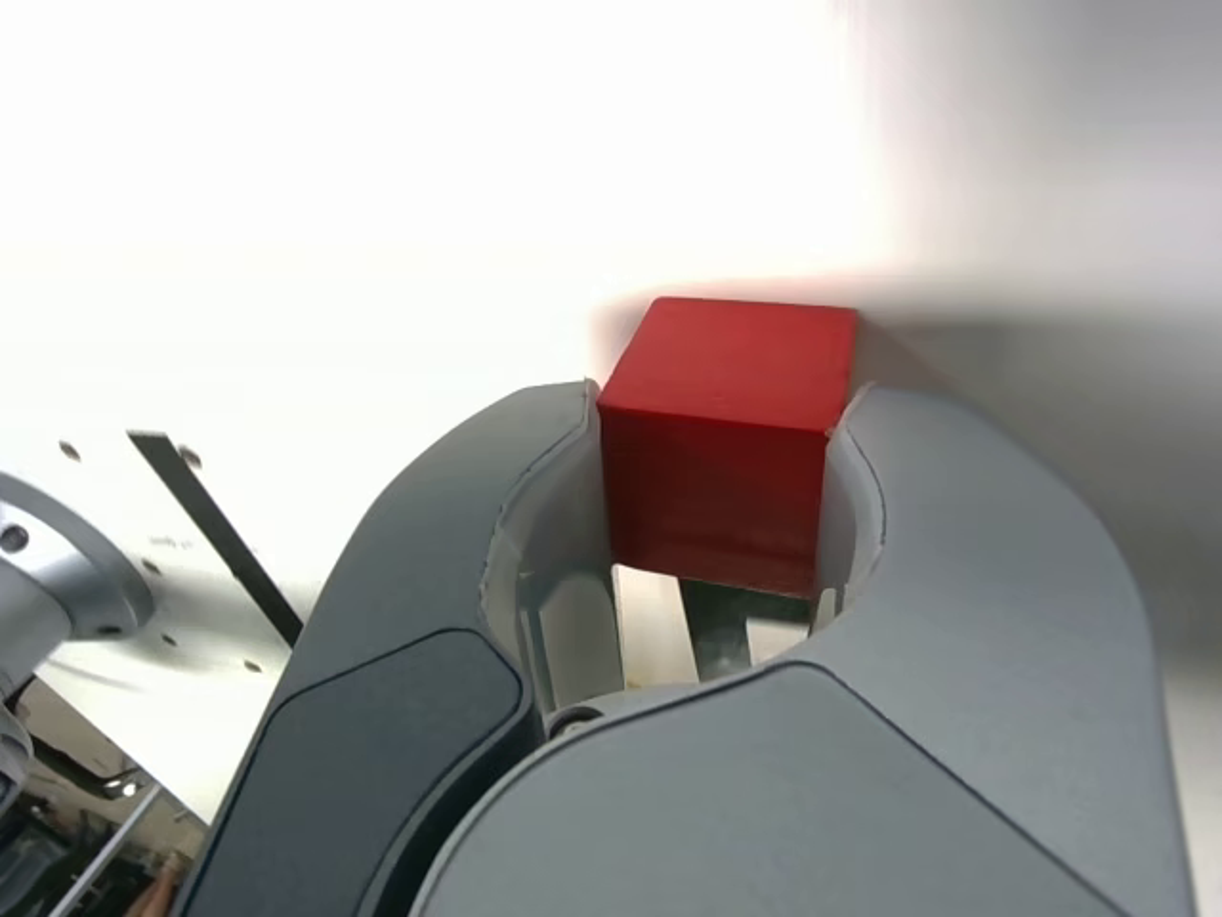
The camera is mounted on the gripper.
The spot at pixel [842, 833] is 10.8 cm above the table.
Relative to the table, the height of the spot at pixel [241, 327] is 0.0 cm.
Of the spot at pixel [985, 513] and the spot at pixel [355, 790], the spot at pixel [985, 513] is lower.
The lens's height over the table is 13.3 cm.
